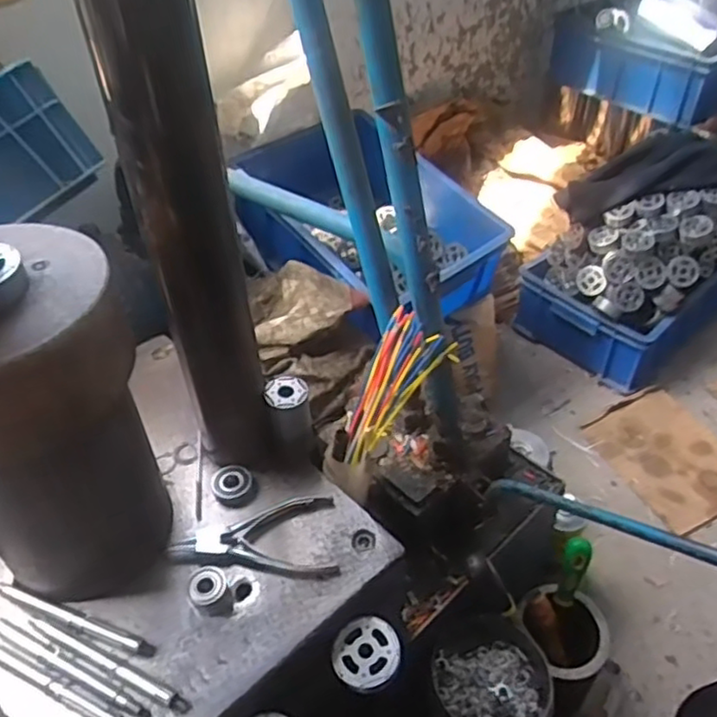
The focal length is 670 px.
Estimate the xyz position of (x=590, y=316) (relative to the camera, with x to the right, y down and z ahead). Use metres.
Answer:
(0.425, -0.078, 1.223)

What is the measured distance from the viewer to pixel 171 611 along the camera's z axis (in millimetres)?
520

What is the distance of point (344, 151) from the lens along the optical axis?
1.854ft

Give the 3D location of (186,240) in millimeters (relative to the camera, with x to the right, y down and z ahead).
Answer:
(-117, -80, 461)

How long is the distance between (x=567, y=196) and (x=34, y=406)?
3.527 ft

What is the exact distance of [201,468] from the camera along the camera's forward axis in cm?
61.3

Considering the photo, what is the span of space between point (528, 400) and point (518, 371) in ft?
0.232

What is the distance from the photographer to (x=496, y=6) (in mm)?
1532

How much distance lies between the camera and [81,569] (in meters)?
0.500

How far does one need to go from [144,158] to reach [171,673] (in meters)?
0.352

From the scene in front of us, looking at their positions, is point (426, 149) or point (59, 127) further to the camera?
point (426, 149)

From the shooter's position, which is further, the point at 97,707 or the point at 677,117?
the point at 677,117

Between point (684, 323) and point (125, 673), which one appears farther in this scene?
point (684, 323)

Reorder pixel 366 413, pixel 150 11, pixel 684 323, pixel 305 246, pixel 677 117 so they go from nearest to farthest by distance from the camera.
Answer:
pixel 150 11 < pixel 366 413 < pixel 305 246 < pixel 684 323 < pixel 677 117

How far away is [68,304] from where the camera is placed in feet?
1.280

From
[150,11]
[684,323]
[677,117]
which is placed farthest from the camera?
[677,117]

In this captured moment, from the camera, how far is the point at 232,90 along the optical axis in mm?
1123

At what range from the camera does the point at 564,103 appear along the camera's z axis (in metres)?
1.610

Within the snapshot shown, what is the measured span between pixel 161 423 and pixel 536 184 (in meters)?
1.106

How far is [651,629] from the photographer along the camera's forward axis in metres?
0.948

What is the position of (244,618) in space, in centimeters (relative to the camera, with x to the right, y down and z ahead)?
(-8.6, 19.7, 51.2)

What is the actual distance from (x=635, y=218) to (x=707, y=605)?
0.643 meters

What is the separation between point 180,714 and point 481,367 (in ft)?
2.723
